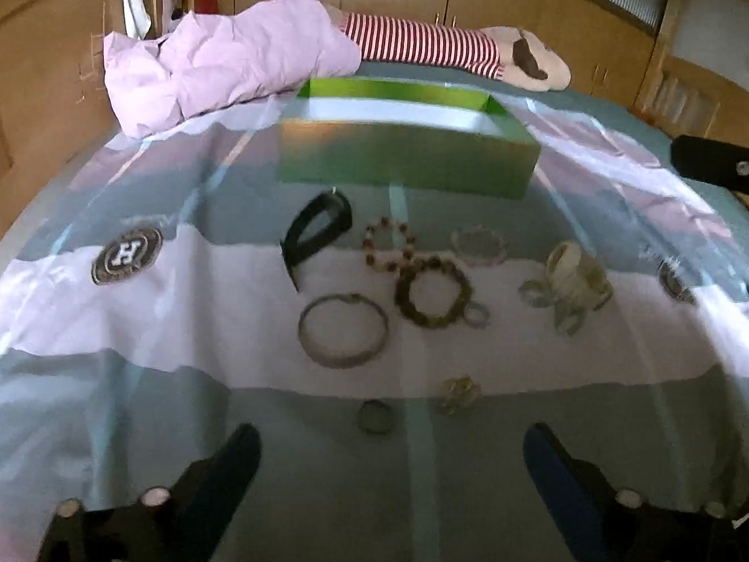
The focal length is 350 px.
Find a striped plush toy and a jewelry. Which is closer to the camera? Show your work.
Striped plush toy: pixel (515, 57), depth ≈ 80.7 cm
Jewelry: pixel (354, 359), depth ≈ 21.9 cm
Depths: 21.9 < 80.7
Closer to the camera: jewelry
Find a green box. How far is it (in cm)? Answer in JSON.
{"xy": [361, 131], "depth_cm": 29.6}
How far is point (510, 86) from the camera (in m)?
0.824
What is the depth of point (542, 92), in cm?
85.5
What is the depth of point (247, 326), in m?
0.223
